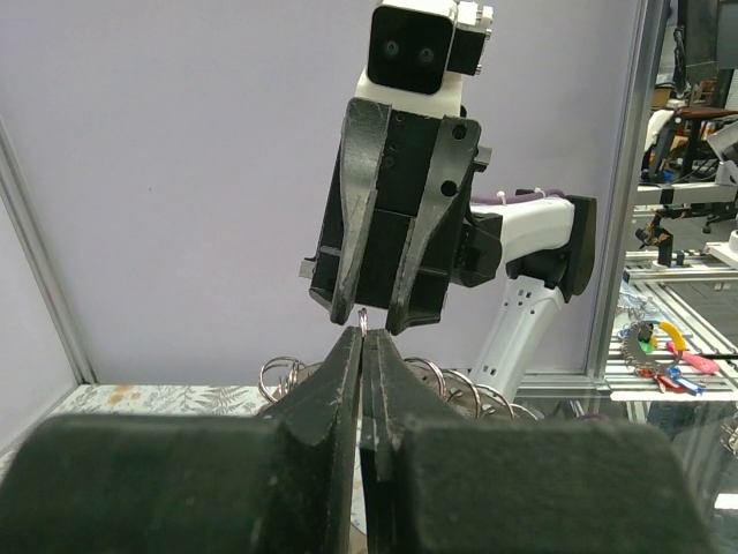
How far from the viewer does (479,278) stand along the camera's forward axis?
35.4cm

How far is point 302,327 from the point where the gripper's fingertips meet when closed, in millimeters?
721

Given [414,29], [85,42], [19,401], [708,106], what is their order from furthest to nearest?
[708,106] > [19,401] > [85,42] > [414,29]

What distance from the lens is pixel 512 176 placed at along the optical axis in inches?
27.81

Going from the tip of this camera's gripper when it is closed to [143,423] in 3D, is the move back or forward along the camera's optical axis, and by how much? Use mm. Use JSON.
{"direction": "back", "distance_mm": 116}

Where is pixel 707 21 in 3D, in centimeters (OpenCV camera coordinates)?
(43.7, -34.0, 57.7)

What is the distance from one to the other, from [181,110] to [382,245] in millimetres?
631

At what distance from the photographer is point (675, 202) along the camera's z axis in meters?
0.798

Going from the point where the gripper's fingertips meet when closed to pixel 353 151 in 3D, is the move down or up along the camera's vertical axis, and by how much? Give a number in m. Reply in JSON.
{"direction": "up", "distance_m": 0.079}

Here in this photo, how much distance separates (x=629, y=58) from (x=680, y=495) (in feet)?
2.482

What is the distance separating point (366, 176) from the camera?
0.202 m

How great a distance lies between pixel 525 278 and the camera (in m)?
0.548

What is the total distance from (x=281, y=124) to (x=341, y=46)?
0.482ft

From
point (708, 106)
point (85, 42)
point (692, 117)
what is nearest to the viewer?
point (85, 42)

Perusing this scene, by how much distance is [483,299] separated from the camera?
80.9cm

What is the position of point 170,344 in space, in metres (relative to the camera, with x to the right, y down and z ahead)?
(-0.408, 0.123, 0.903)

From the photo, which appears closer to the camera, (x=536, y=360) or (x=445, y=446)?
(x=445, y=446)

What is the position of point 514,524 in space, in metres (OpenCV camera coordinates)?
(0.009, 0.016, 0.029)

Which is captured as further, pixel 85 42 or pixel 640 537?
pixel 85 42

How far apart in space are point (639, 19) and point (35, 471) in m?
0.778

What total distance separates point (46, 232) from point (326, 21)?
63.9 cm

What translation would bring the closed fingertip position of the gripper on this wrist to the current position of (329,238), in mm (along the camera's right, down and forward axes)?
(-17, -41, 75)

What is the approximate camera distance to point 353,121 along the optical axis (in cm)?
21.2

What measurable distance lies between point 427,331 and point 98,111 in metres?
0.678

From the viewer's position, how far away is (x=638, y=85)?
0.617m

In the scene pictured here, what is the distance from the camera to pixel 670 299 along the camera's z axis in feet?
3.449

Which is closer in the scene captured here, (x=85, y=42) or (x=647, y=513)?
(x=647, y=513)
